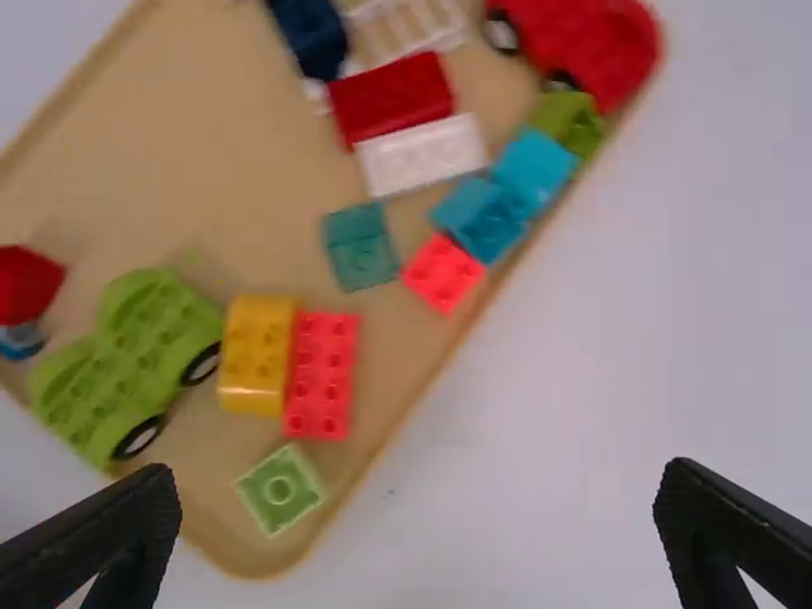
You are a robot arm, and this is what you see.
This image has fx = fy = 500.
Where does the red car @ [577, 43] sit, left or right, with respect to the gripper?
It's right for the red car @ [577, 43].

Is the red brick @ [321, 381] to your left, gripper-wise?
yes

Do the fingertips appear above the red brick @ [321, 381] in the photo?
No.

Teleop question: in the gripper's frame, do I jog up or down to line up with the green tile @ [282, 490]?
Shift down.

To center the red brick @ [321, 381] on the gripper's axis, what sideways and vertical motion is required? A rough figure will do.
Shift 5cm left and 7cm down.

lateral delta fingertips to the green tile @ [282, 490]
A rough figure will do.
Looks like 7cm left.

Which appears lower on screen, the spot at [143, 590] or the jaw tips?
The spot at [143, 590] is lower in the image.

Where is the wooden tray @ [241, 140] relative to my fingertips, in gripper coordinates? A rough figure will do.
Go 10cm left, 4cm up and 23cm forward.

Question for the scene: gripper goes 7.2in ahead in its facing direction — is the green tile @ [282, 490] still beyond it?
no

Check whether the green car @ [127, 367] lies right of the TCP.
no

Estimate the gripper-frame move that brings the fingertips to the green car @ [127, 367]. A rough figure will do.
It's 14cm left, 6cm down and 14cm forward.

